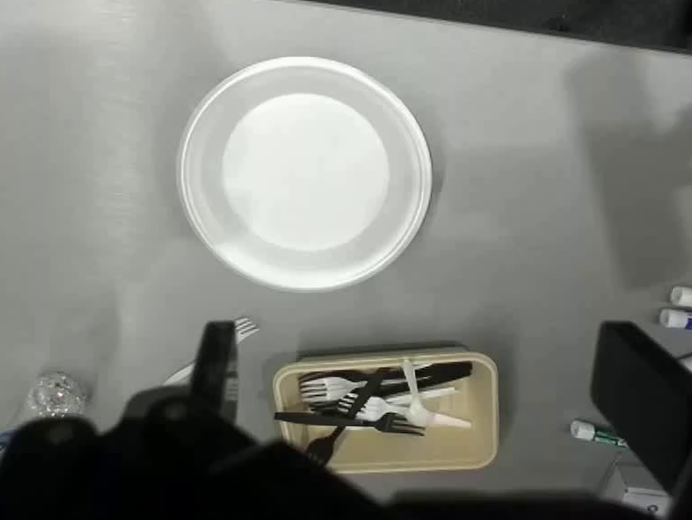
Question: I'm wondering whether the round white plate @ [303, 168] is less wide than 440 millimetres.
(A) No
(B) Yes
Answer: (B)

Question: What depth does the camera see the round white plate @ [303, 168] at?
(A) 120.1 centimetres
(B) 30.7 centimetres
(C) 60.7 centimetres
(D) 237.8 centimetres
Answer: (C)

